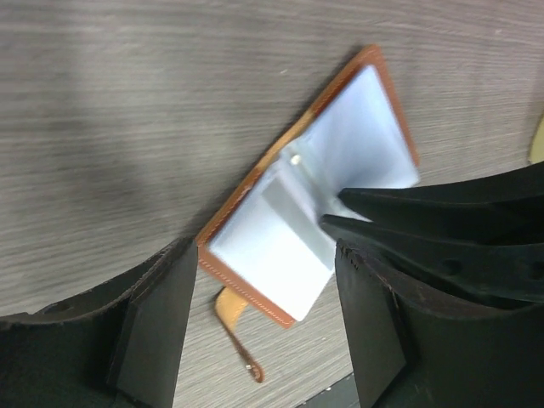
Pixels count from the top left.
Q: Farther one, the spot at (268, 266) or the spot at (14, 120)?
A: the spot at (268, 266)
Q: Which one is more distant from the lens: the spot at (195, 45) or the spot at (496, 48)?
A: the spot at (496, 48)
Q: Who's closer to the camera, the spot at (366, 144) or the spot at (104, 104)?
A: the spot at (104, 104)
